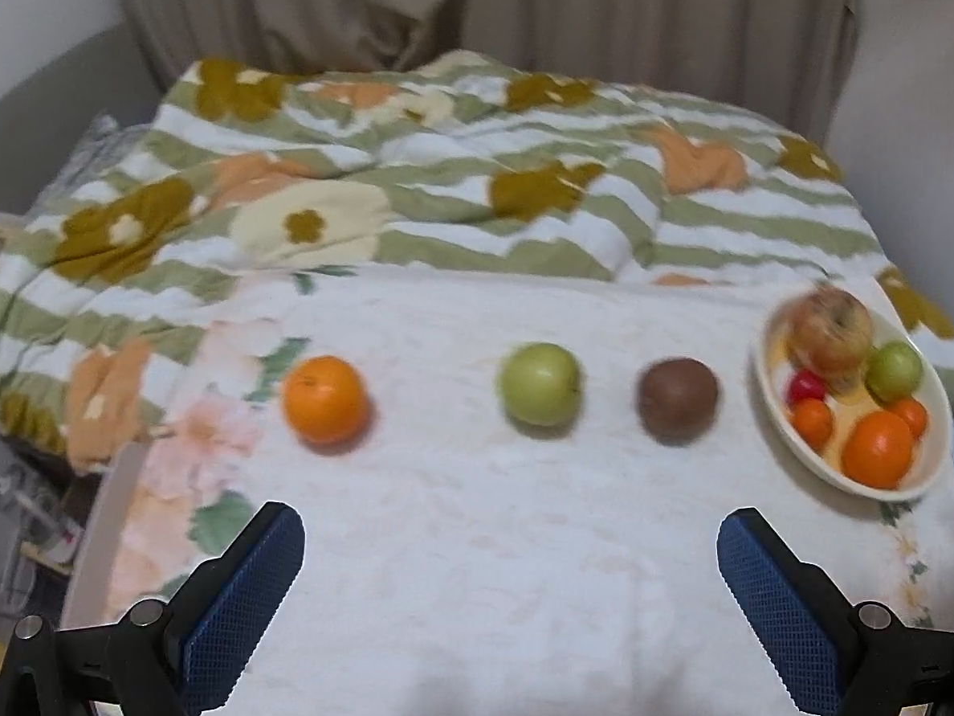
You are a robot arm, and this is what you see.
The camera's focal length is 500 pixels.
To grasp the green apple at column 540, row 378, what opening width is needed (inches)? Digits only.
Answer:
2.0
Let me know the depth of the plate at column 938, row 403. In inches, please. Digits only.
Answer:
12.0
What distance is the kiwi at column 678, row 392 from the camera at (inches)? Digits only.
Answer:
12.0
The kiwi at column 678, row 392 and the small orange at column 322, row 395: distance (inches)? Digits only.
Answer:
8.9
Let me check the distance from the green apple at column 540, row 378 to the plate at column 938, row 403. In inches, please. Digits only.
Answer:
13.7
